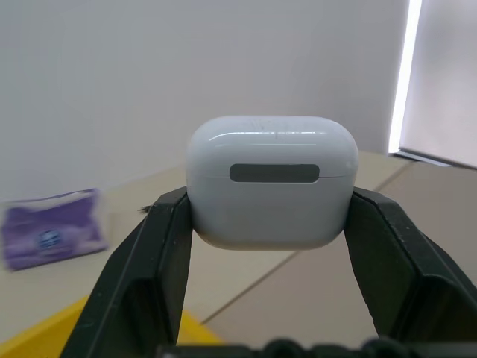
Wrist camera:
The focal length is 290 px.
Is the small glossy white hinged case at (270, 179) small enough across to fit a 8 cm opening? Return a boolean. true
